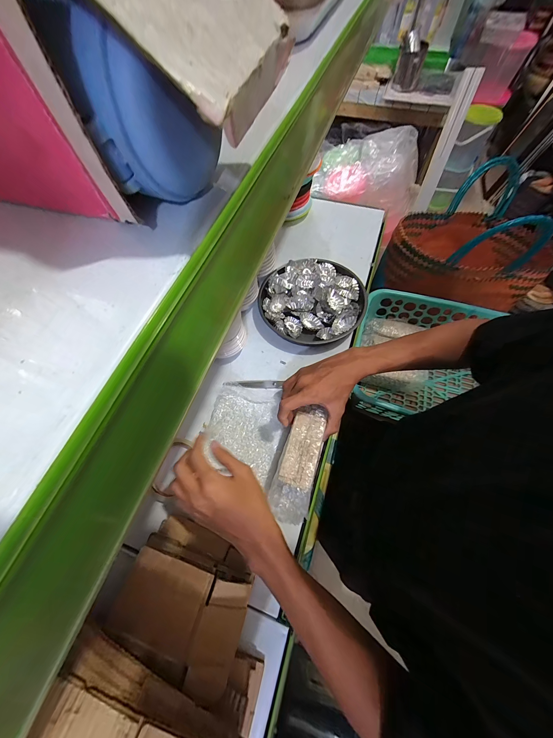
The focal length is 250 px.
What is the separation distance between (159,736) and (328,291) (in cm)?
56.1

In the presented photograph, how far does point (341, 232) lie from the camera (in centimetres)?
62.9

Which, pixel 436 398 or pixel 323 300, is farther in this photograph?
pixel 436 398

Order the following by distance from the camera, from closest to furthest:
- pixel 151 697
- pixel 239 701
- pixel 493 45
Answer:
pixel 151 697
pixel 239 701
pixel 493 45

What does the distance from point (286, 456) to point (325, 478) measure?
20.6 cm

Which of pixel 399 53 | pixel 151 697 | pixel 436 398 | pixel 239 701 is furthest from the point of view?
pixel 399 53

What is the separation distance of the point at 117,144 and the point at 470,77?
0.879 m

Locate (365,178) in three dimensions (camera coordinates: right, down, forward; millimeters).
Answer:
(271, -581, 760)

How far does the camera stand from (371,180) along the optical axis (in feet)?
2.485

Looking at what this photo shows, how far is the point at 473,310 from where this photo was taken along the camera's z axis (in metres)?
0.608

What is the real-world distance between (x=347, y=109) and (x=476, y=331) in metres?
1.851

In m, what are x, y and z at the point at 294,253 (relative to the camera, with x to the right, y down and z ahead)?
(0.046, -0.297, 0.639)

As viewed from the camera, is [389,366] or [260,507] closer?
[260,507]

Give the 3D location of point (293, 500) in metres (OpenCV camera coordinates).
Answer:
(0.023, 0.176, 0.334)

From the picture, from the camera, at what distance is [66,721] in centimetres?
18.7

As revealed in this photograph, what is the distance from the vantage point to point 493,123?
52.76 inches

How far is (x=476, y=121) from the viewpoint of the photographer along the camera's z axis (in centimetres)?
131.1

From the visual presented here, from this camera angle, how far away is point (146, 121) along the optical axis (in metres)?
0.083

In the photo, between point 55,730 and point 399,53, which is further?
point 399,53

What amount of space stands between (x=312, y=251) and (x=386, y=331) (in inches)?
11.37

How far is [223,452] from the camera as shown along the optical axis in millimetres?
318

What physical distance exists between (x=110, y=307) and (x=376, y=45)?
7.384 feet

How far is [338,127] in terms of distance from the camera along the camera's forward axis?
5.179 feet
